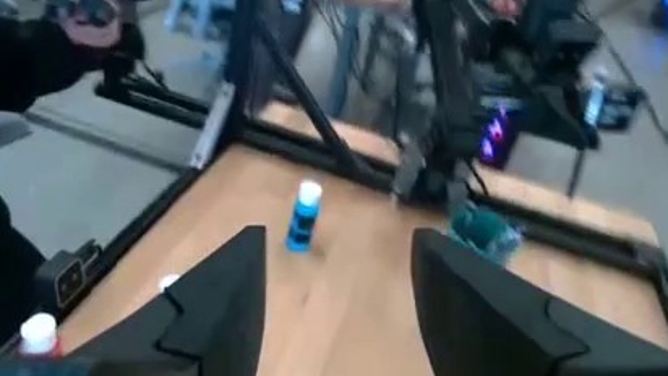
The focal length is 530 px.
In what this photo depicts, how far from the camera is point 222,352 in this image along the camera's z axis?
6.8cm

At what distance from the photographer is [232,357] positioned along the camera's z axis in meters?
0.074

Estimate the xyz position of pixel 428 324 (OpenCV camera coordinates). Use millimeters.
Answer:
(17, 25, 98)

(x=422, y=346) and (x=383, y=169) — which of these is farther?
(x=383, y=169)

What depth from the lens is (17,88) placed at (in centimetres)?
64.9

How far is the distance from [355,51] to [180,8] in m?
0.944

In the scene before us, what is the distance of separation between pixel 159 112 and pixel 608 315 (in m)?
0.787

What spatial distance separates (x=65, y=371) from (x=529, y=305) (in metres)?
0.060

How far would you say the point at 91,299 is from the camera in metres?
0.596

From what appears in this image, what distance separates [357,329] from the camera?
25.58 inches

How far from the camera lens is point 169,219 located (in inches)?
28.85

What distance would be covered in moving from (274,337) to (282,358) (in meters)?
0.029

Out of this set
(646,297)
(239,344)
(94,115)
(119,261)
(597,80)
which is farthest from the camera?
(94,115)

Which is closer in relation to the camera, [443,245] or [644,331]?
[443,245]

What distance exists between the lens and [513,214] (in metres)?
0.904

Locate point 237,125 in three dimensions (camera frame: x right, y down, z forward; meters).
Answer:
(-0.171, -0.110, 0.913)

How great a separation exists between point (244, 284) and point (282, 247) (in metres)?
0.664

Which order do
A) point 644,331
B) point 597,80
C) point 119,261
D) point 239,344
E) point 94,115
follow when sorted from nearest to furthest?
point 239,344, point 597,80, point 119,261, point 644,331, point 94,115

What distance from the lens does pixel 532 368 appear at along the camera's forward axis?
0.066 meters

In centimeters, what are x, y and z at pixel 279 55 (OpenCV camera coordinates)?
(-8.7, -20.8, 81.7)

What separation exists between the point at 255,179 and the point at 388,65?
265.0 centimetres

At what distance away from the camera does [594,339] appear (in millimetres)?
66
